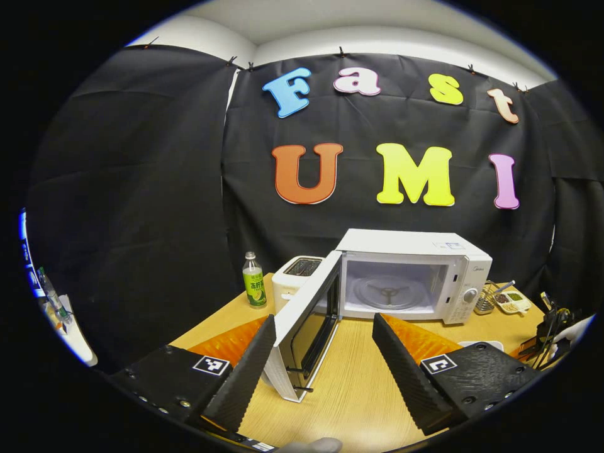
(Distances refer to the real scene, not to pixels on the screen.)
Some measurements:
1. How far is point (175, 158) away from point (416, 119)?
101.3 cm
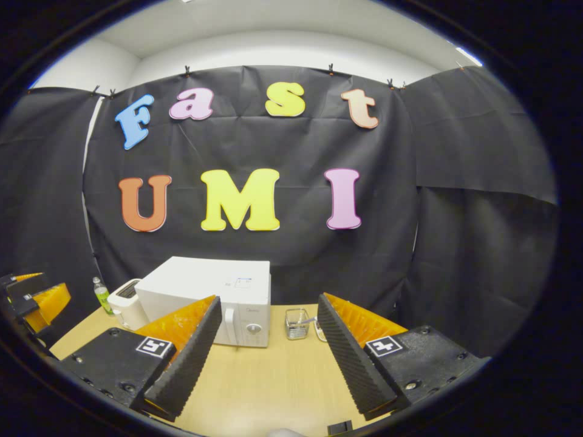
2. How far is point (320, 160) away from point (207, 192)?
52.3 cm
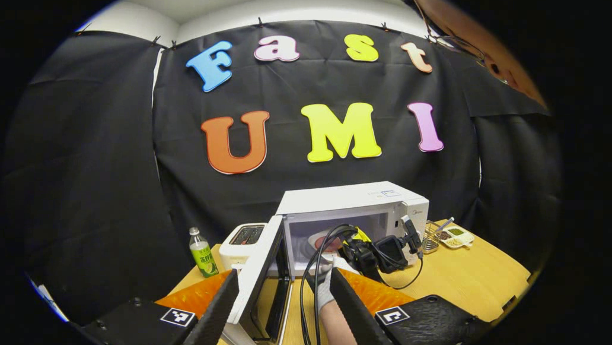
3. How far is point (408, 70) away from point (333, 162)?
72.6 cm
